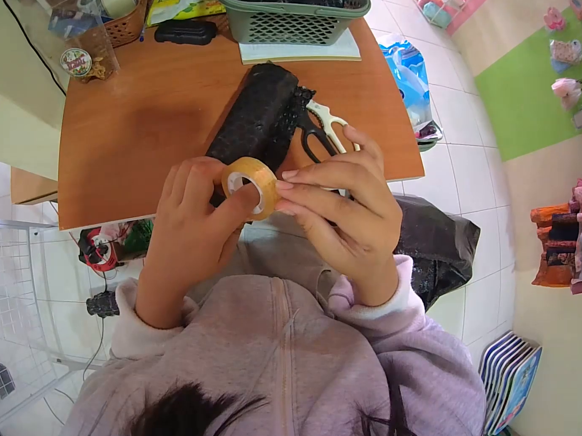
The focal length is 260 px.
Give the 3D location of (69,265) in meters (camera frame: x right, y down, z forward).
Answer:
(-0.998, 0.225, 0.851)

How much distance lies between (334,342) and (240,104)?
0.302 metres

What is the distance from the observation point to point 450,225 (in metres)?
0.986

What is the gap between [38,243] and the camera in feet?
2.723

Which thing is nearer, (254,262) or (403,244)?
(254,262)

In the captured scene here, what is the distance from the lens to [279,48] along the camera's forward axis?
1.181ft

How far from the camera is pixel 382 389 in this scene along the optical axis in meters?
0.181

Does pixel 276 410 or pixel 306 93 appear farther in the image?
pixel 306 93

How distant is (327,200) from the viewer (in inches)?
6.53

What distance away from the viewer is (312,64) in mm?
372

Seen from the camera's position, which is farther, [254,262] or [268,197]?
[254,262]

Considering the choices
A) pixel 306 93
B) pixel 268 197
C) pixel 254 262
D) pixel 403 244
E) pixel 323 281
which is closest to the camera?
pixel 268 197

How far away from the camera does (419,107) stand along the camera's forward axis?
447mm

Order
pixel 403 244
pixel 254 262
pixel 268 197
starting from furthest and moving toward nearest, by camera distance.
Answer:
pixel 403 244 > pixel 254 262 > pixel 268 197

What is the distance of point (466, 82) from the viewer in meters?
1.359

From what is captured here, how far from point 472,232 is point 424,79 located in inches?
39.82

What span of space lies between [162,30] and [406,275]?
0.527 metres

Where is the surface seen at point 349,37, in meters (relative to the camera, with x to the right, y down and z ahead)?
(0.118, -0.324, 0.382)

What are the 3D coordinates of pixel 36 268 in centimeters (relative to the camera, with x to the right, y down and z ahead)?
(-125.6, 26.5, 80.5)

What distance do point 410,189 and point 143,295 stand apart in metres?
1.235

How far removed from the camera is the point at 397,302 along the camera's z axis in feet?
0.882

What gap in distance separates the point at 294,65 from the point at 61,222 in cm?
45.2

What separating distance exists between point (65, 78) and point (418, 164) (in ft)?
2.124
